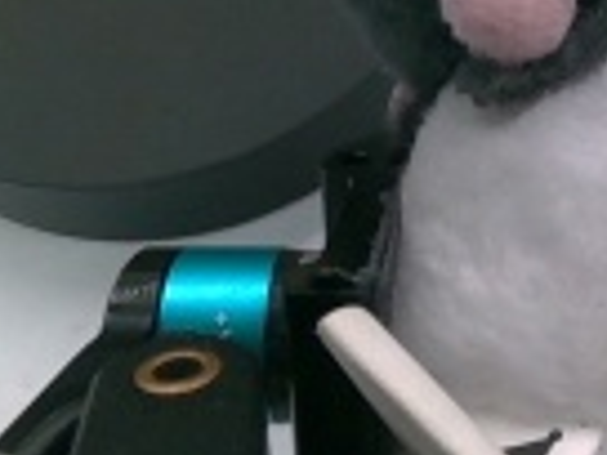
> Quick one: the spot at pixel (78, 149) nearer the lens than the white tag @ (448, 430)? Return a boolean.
false
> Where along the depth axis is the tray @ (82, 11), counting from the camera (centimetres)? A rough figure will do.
26 centimetres
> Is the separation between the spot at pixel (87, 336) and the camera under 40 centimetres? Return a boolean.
true
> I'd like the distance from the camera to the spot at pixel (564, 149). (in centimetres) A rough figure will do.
7 centimetres
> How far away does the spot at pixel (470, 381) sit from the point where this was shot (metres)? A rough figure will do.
0.08 metres
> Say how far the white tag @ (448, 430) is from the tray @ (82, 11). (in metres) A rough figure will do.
0.21 metres
